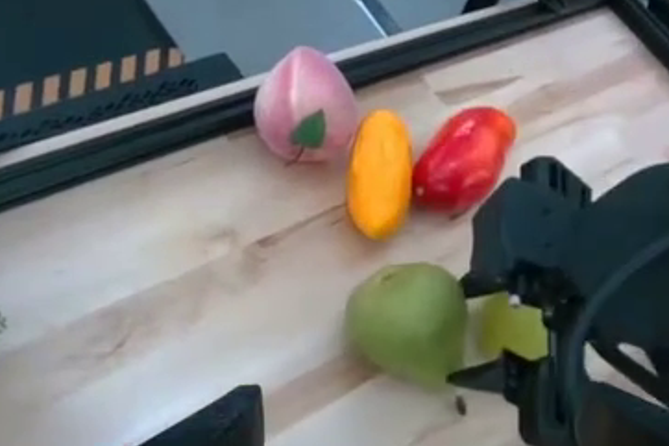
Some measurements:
Quick check: width of the green pear located at 407,308?
A) 0.009m
B) 0.038m
C) 0.077m
D) 0.019m
=> C)
Quick one: depth of the green pear located at 407,308?
A) 0.176m
B) 0.374m
=> B)
